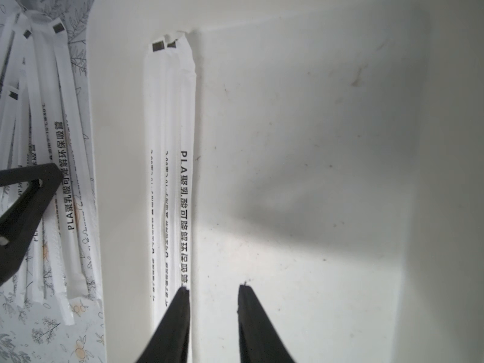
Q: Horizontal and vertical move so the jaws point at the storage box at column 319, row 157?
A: 2.4 inches right, 1.8 inches up
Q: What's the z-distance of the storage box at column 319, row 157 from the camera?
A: 4.7 inches
